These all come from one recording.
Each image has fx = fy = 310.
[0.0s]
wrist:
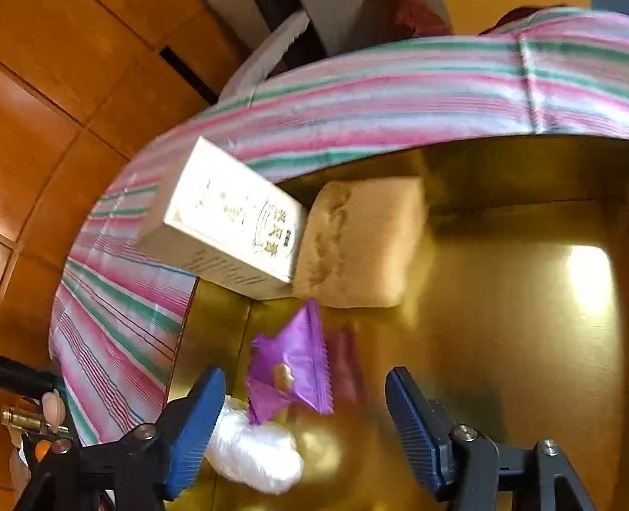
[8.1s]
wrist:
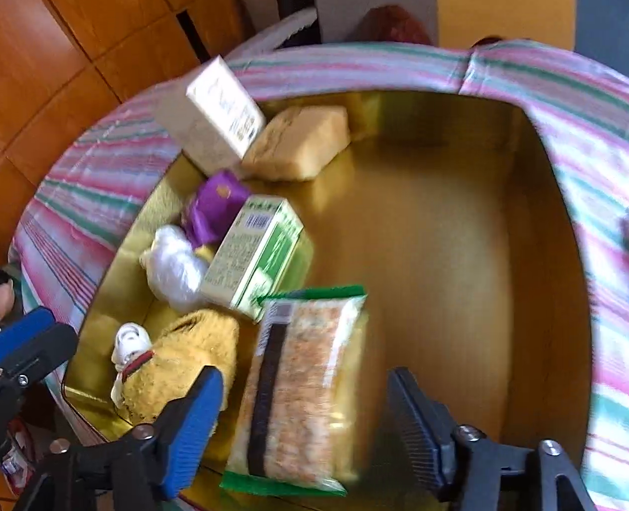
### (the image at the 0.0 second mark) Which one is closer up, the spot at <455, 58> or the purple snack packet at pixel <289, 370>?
the purple snack packet at pixel <289, 370>

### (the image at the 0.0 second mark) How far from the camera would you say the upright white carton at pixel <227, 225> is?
142 mm

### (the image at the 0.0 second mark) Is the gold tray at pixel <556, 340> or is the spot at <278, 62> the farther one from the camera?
the spot at <278, 62>

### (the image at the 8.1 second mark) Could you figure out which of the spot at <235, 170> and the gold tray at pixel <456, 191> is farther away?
the spot at <235, 170>

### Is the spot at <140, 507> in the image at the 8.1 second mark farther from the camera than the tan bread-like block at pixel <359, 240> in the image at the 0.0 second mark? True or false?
false

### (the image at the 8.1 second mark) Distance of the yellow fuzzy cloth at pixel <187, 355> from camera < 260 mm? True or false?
true

